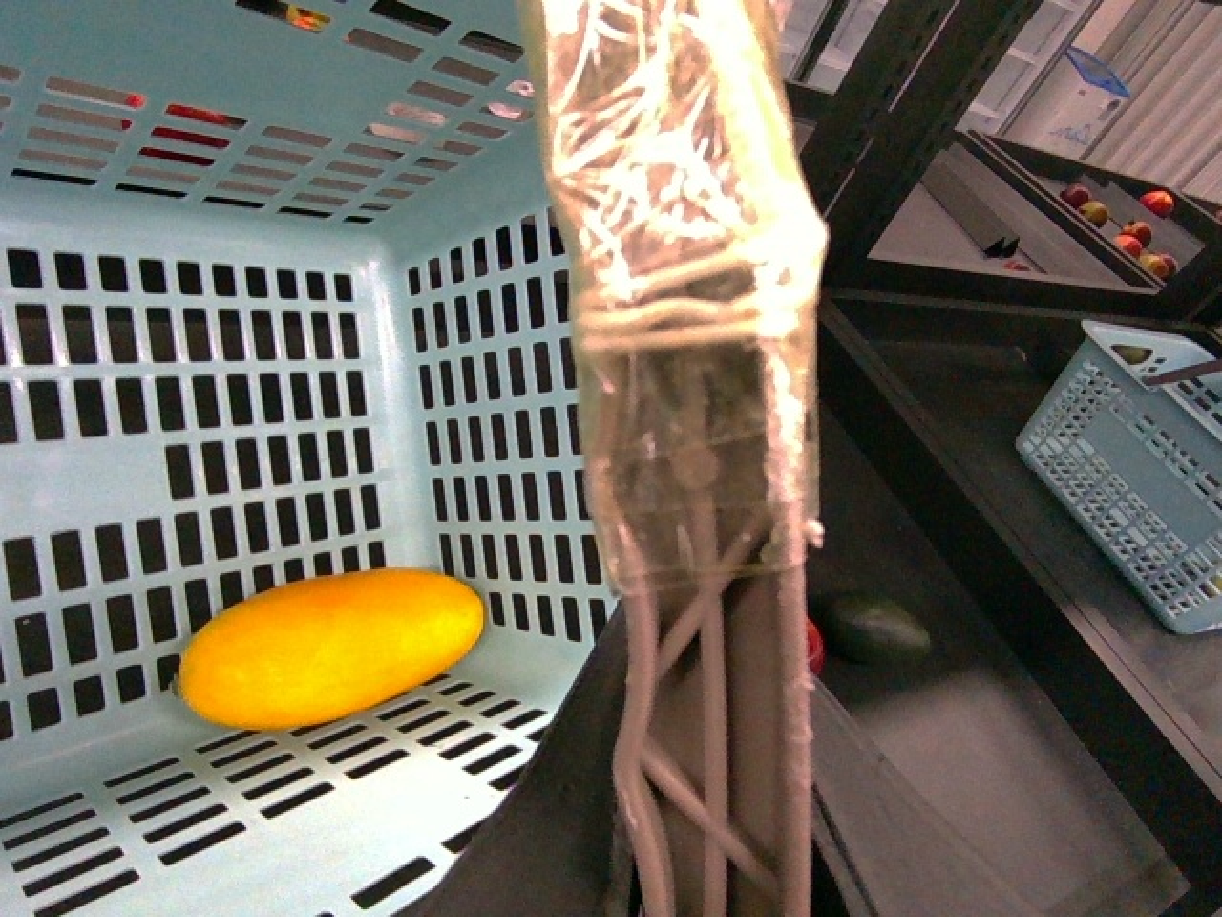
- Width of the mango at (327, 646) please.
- Maybe 5.7 cm.
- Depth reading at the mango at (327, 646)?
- Maybe 29.0 cm.
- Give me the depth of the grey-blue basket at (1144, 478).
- It's about 96.7 cm away.
